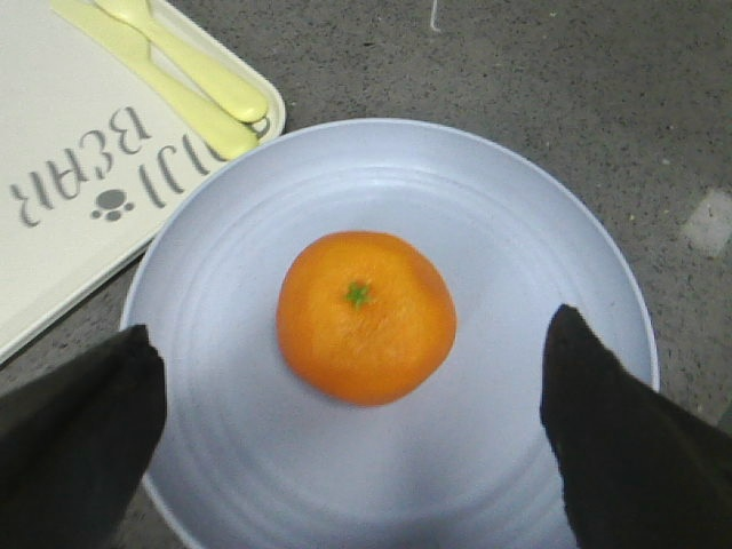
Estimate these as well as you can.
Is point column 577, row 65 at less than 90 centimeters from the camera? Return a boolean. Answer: true
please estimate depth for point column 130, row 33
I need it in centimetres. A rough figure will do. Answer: 34
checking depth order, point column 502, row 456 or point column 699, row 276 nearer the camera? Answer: point column 502, row 456
